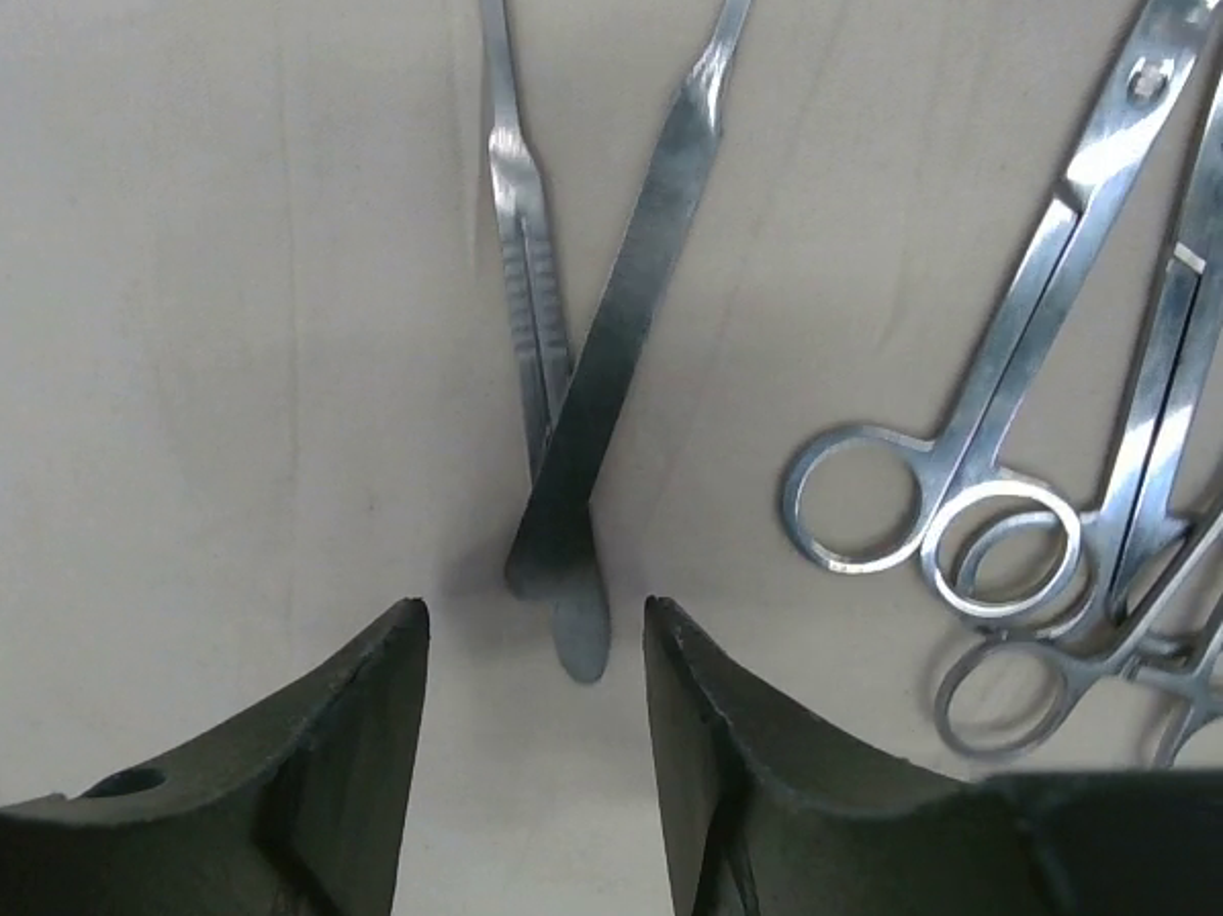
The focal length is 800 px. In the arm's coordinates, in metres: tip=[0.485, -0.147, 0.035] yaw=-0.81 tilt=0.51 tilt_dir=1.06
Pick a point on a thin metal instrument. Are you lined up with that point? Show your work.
Thin metal instrument: at (549, 553)
Spot straight below the gripper: (550, 576)
Error right in the image ≈ 0.000 m
Error up in the image ≈ 0.006 m
Image right, in the arm's axes = (cos(yaw), sin(yaw)) = (cos(-0.81), sin(-0.81)) = (0.689, -0.724)
Image up, in the arm's axes = (-sin(yaw), cos(yaw)) = (0.724, 0.689)
Move = error right × image right + error up × image up = 0.000 × (0.689, -0.724) + 0.006 × (0.724, 0.689) = (0.004, 0.004) m
Goal = tip + move = (0.485, -0.147) + (0.004, 0.004) = (0.489, -0.143) m
Length of the move = √(0.004² + 0.004²) = 0.006 m
Lined up (within 0.02 m)? 0.006 < 0.02, so yes
